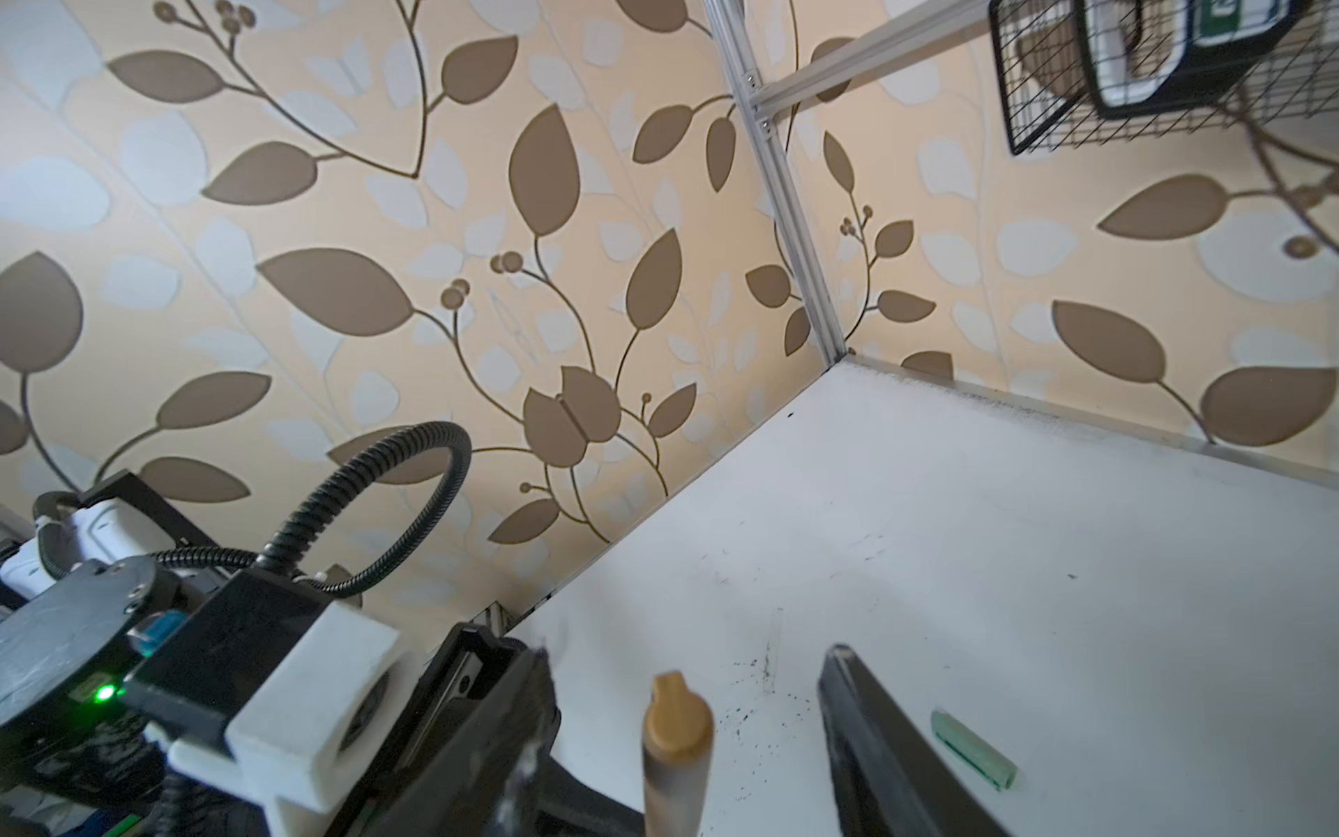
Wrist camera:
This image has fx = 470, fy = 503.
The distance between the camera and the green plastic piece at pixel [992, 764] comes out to 0.334 m.
